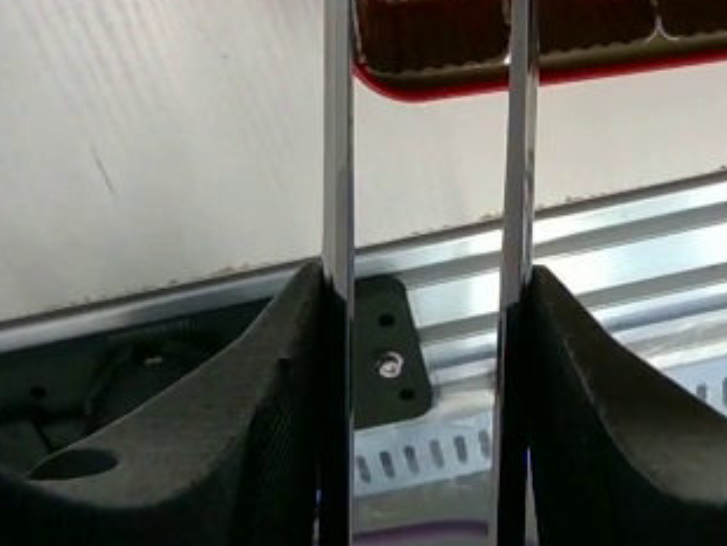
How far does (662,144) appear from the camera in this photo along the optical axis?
1.092 ft

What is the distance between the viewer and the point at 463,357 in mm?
386

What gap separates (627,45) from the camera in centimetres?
25.5

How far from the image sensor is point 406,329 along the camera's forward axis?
375 millimetres

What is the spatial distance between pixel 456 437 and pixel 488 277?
0.274 ft

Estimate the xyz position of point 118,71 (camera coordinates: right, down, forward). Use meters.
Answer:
(-0.082, -0.068, 0.311)

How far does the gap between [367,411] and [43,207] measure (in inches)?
6.00

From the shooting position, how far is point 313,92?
317 millimetres

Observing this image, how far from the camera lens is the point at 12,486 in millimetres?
42

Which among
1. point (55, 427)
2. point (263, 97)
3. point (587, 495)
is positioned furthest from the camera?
point (55, 427)

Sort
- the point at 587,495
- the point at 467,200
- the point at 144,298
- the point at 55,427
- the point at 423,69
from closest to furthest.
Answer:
the point at 587,495 → the point at 423,69 → the point at 467,200 → the point at 144,298 → the point at 55,427

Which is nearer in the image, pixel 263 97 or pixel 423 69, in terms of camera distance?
pixel 423 69

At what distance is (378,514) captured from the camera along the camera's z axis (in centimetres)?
43.7

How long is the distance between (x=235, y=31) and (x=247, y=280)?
0.332 feet

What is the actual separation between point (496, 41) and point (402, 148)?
8.0 cm

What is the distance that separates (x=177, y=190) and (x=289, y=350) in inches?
9.54

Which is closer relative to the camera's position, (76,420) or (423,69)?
(423,69)

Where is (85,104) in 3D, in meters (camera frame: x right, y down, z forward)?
(-0.094, -0.058, 0.318)

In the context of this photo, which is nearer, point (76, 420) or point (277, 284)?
point (277, 284)

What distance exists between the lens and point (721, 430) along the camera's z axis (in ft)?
0.272

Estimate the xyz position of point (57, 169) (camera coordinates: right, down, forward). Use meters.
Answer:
(-0.107, -0.037, 0.333)

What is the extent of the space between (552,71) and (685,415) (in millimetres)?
186

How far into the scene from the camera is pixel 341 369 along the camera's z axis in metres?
0.136
